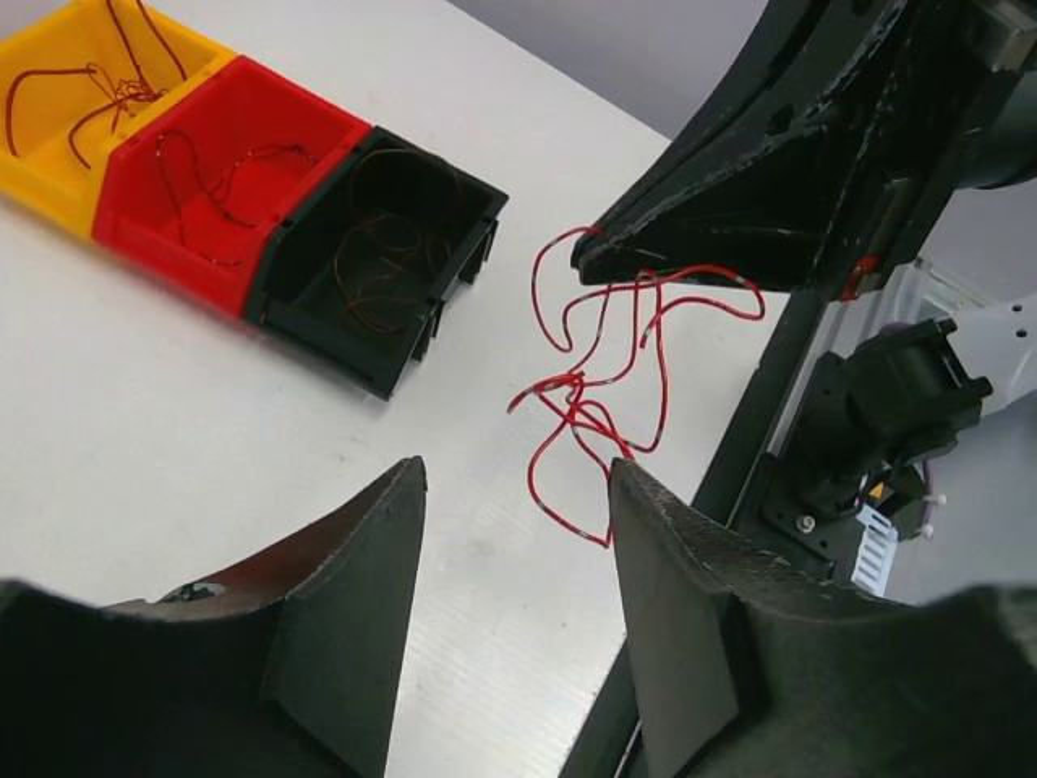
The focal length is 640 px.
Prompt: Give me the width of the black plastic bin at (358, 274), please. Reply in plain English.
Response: The black plastic bin at (358, 274): about 12.1 centimeters.

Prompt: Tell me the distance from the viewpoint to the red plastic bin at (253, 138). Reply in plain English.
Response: 52.2 centimeters from the camera.

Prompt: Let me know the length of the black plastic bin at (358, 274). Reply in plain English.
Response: It's 17.7 centimeters long.

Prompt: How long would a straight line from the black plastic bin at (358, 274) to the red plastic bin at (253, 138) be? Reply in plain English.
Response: I'd say 14.7 centimeters.

